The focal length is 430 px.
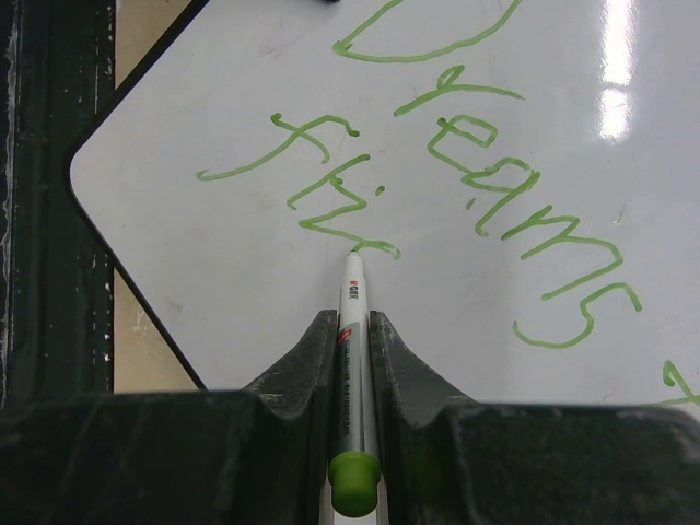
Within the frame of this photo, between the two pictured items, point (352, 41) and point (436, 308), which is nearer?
point (352, 41)

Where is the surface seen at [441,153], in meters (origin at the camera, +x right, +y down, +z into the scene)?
(0.032, -0.044, 0.165)

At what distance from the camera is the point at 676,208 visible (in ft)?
0.485

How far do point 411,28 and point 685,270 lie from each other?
0.131 metres

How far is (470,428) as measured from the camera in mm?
34

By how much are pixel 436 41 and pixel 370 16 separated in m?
0.027

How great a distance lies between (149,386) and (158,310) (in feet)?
0.253

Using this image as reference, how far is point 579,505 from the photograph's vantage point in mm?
30

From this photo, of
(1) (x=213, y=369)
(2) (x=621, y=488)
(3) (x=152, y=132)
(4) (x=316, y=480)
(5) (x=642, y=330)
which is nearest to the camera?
(2) (x=621, y=488)

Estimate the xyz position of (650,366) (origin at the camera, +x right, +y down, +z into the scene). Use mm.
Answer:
(113, 38, 164)

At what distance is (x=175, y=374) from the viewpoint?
295 mm

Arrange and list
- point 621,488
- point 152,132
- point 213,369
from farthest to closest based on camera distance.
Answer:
point 213,369
point 152,132
point 621,488

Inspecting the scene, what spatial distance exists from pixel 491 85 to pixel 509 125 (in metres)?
0.015

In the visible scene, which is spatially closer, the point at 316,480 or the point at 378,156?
the point at 316,480

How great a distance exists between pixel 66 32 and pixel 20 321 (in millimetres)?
210

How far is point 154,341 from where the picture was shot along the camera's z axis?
0.296 metres

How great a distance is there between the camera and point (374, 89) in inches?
6.55

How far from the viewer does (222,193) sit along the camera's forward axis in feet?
0.680

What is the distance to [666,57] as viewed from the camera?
13.8 centimetres

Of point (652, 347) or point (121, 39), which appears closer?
point (652, 347)

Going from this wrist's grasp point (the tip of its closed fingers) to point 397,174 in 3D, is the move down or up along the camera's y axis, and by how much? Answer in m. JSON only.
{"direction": "up", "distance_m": 0.056}

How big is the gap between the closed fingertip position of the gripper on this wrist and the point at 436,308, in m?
0.049

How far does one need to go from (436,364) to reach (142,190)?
0.573 ft

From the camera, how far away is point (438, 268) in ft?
0.586

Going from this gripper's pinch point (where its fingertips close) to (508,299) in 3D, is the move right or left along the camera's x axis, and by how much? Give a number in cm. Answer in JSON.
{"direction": "right", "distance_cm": 6.1}

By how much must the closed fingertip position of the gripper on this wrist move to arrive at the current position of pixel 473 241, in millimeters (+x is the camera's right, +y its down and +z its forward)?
(47, -29, 21)

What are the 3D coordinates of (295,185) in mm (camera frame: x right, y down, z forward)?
(-28, -37, 191)
